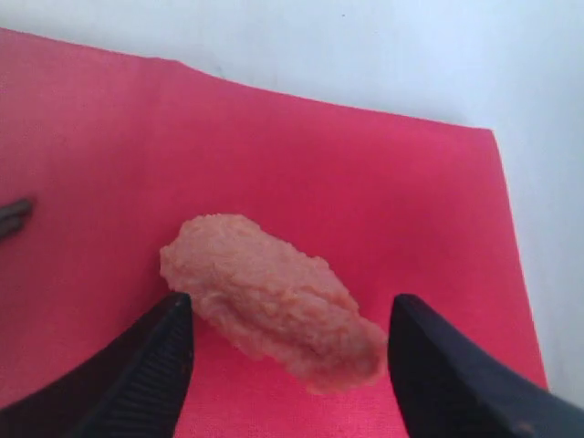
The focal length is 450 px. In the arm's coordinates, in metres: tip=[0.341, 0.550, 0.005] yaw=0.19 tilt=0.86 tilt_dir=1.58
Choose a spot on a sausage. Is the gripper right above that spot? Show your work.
Sausage: pixel (275, 297)
Going straight down, the gripper lands at: (288, 320)
Offset right in the image: about -0.004 m
Offset up in the image: about 0.006 m
Image right, in the arm's axes = (cos(yaw), sin(yaw)) = (cos(0.19), sin(0.19)) = (0.982, 0.189)
Image up, in the arm's axes = (-sin(yaw), cos(yaw)) = (-0.189, 0.982)
Move = offset right * image right + offset up * image up = -0.004 * (0.982, 0.189) + 0.006 * (-0.189, 0.982) = (-0.005, 0.005) m
Goal = tip + move = (0.341, 0.550) + (-0.005, 0.005) = (0.336, 0.555) m
Distance to move = sqrt((-0.005)^2 + 0.005^2) = 0.007 m
Lined up (within 0.02 m)? 0.007 < 0.02, so yes
